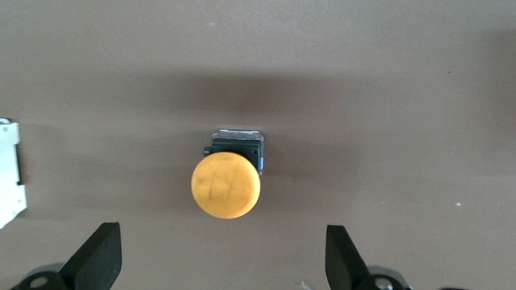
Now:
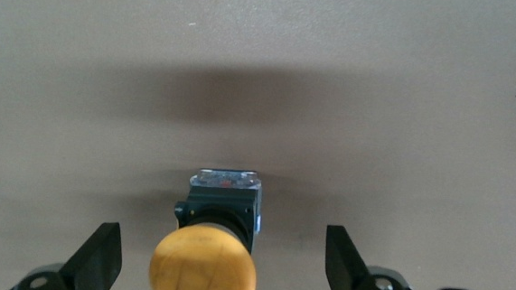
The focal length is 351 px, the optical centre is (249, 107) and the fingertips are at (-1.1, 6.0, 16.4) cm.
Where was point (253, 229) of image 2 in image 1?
[258, 165]
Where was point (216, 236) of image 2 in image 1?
[234, 157]
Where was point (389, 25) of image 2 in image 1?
[354, 22]
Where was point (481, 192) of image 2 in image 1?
[426, 145]
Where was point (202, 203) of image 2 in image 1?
[223, 147]
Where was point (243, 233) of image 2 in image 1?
[252, 162]
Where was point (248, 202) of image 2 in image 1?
[255, 147]
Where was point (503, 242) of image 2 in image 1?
[444, 182]
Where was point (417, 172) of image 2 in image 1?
[378, 130]
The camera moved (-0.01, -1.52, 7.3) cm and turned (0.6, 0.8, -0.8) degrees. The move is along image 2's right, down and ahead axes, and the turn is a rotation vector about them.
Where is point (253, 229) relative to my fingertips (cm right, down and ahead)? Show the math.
In image 1: (258, 165)
Lens distortion: small
Without the rotation = (258, 165) rotated by (-0.6, -0.8, 0.8) degrees = (252, 169)
Parallax in y = 169 - 229 = -60 px
Pixels from centre = 169 - 107 = 62 px
Depth = (focal length · move down - pixels from centre · move ahead) / parallax = (351 · (-1.52) - 62 · 7.3) / (-60) = (-533.52 - 452.6) / (-60) = -986.12 / (-60) = 16.4 cm
Right of the camera = (x - centre x) · depth / focal length = (253 - 249) · 16.4 / 351 = 0.2 cm
Down from the camera = (y - centre y) · depth / focal length = (229 - 107) · 16.4 / 351 = 5.7 cm
From the fingertips = (right, down, depth) - fingertips = (0.2, 5.7, 16.4) - (-1.1, 6.0, 16.4) = (1.3, -0.3, 0.0) cm
Between the fingers? yes
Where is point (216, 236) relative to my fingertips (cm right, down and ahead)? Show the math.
In image 1: (234, 157)
Lens distortion: small
Without the rotation = (234, 157) rotated by (-0.6, -0.8, 0.8) degrees = (228, 161)
Parallax in y = 161 - 236 = -75 px
Pixels from centre = 161 - 107 = 54 px
Depth = (focal length · move down - pixels from centre · move ahead) / parallax = (351 · (-1.52) - 54 · 7.3) / (-75) = (-533.52 - 394.2) / (-75) = -927.72 / (-75) = 12.4 cm
Right of the camera = (x - centre x) · depth / focal length = (216 - 249) · 12.4 / 351 = -1.2 cm
Down from the camera = (y - centre y) · depth / focal length = (236 - 107) · 12.4 / 351 = 4.6 cm
From the fingertips = (right, down, depth) - fingertips = (-1.2, 4.6, 12.4) - (-1.1, 6.0, 16.4) = (-0.1, -1.4, -4.0) cm
Between the fingers? no
